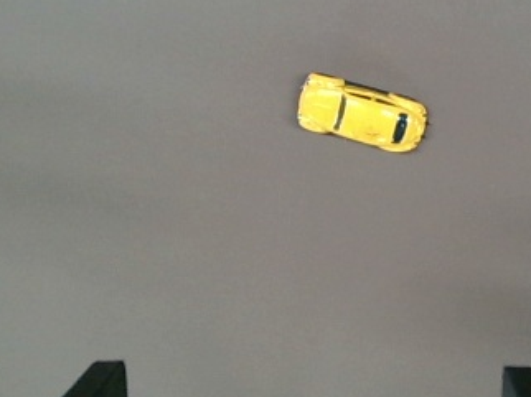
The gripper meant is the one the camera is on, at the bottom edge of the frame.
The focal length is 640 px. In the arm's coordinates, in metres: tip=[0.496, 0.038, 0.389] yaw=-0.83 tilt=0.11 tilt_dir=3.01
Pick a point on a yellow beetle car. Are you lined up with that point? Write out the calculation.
Yellow beetle car: pixel (388, 121)
Where the gripper would land: (382, 136)
Offset right in the picture ≈ 0.004 m
Offset up in the picture ≈ 0.014 m
Picture right, in the arm's axes = (cos(yaw), sin(yaw)) = (cos(-0.83), sin(-0.83)) = (0.675, -0.738)
Picture up, in the arm's axes = (-sin(yaw), cos(yaw)) = (0.738, 0.675)
Move = offset right × picture right + offset up × picture up = 0.004 × (0.675, -0.738) + 0.014 × (0.738, 0.675) = (0.013, 0.006) m
New position = tip + move = (0.496, 0.038) + (0.013, 0.006) = (0.509, 0.044) m
Distance to move = √(0.013² + 0.006²) = 0.014 m
Lined up (within 0.02 m)? 0.014 < 0.02, so yes
